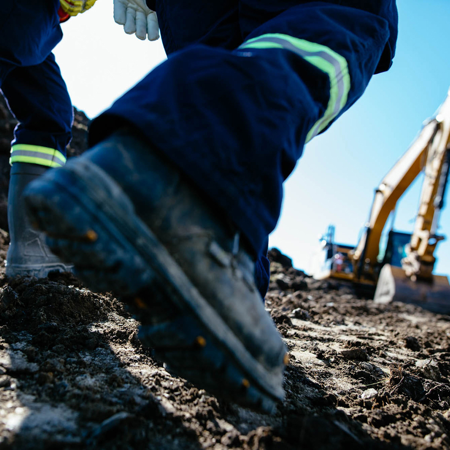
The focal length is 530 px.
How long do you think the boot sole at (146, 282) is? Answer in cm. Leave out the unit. 30.9
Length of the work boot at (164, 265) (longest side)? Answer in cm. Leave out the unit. 31.2
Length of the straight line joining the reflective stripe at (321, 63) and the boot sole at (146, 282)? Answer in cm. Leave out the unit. 31.4
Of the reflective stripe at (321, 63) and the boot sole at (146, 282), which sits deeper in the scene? reflective stripe
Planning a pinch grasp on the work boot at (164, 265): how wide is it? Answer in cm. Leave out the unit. 12.5
